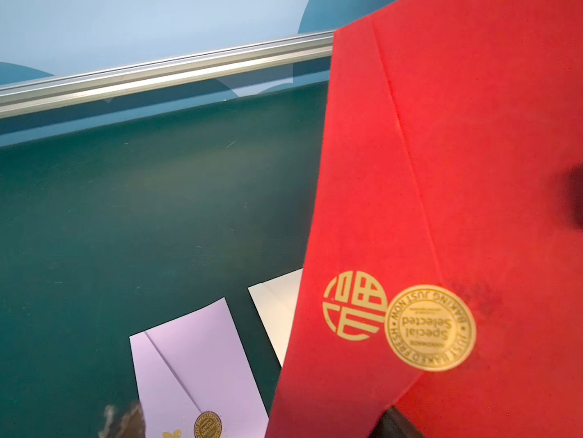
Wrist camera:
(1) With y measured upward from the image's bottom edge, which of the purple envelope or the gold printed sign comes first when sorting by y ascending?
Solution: The purple envelope.
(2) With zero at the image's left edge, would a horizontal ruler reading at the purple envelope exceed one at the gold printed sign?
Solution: No.
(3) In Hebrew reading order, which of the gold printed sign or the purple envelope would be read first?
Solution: The gold printed sign.
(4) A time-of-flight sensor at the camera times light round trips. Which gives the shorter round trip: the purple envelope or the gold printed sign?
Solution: The gold printed sign.
